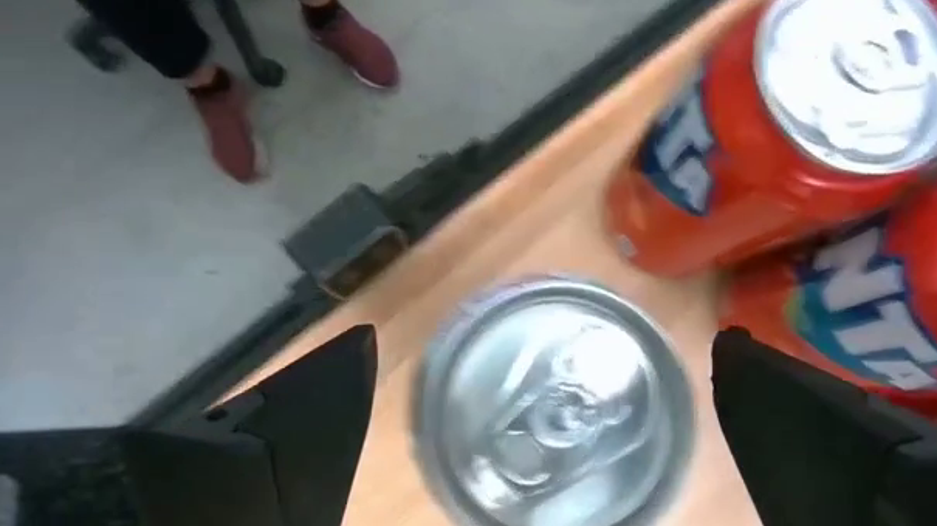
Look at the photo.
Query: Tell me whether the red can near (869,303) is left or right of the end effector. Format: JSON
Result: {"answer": "right"}
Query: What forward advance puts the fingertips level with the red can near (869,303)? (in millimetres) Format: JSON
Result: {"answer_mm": 34}
